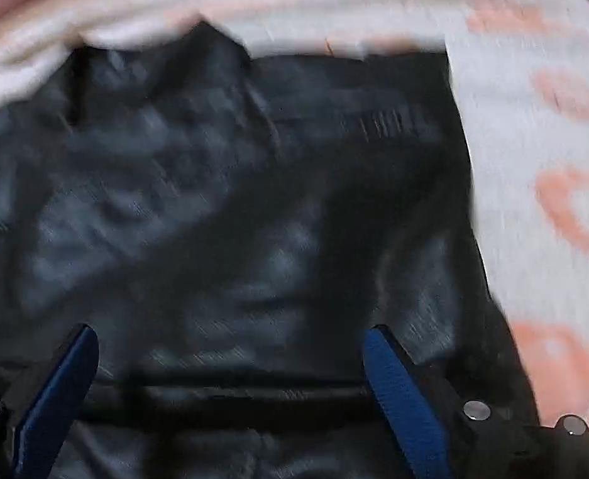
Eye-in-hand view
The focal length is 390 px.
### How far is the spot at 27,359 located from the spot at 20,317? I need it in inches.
1.0 inches

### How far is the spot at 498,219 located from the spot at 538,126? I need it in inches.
3.6 inches

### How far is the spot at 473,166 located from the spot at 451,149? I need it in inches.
1.4 inches

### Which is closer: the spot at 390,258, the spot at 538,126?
the spot at 390,258

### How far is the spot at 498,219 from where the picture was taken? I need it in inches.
6.8 inches

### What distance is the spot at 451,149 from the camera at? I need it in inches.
6.5 inches

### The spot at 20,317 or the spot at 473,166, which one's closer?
the spot at 20,317

